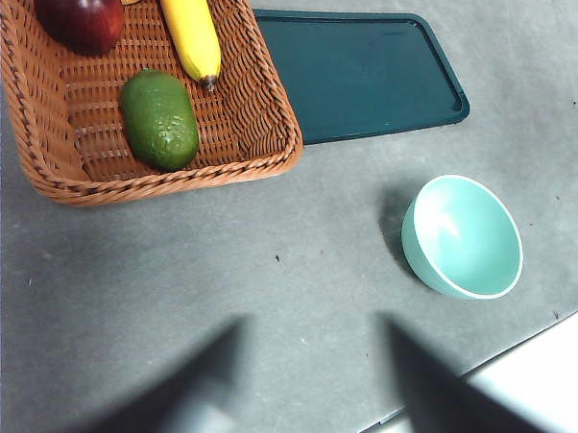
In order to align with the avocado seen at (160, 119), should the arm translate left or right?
left
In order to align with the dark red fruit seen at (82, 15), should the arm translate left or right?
left
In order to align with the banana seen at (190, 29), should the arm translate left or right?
left
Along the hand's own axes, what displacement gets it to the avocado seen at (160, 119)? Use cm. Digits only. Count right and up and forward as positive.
(-11.2, 2.8, 21.6)
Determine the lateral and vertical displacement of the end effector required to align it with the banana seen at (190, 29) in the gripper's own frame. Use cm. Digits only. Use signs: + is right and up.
(-10.7, 9.2)
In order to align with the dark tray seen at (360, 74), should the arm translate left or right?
right
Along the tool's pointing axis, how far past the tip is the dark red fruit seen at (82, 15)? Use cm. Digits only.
25.5
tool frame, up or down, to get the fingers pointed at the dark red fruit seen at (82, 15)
up
